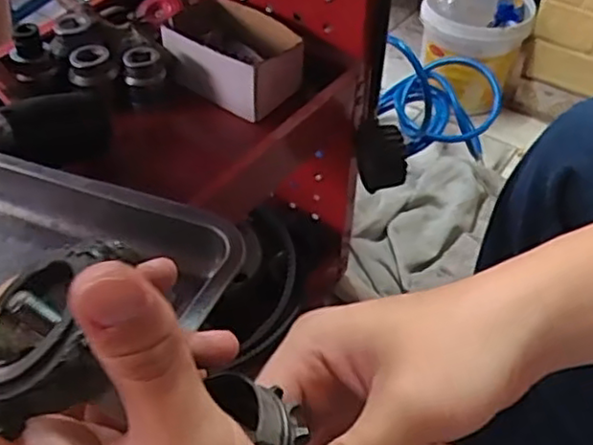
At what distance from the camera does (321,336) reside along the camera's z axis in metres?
0.28

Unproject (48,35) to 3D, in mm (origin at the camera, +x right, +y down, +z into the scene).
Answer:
(-270, -203, 706)

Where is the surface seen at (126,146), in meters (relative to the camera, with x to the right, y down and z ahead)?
(-0.175, -0.078, 0.676)

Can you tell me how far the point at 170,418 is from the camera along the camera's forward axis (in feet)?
0.56

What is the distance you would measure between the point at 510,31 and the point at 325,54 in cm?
57.7

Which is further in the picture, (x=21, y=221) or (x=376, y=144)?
(x=376, y=144)

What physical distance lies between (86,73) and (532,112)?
3.100ft

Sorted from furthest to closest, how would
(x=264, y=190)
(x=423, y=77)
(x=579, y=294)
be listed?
1. (x=423, y=77)
2. (x=264, y=190)
3. (x=579, y=294)

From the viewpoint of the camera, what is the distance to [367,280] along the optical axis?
3.227 feet

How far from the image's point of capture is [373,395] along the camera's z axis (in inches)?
10.50

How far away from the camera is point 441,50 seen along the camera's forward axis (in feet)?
4.03

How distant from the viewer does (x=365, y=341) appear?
271mm

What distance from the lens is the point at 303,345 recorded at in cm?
27.6

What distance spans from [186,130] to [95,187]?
22.0 cm

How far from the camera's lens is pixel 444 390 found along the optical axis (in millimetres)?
252

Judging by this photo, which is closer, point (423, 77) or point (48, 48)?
point (48, 48)

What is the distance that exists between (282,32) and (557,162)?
38.2 centimetres

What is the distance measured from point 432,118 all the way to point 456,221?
22.1cm

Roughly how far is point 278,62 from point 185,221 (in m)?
0.28

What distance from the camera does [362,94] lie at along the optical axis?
0.73 m

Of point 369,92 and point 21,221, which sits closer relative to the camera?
point 21,221

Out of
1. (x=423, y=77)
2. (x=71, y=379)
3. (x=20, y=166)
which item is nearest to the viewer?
(x=71, y=379)

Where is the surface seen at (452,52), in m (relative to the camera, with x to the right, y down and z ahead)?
(0.279, -0.306, 1.207)
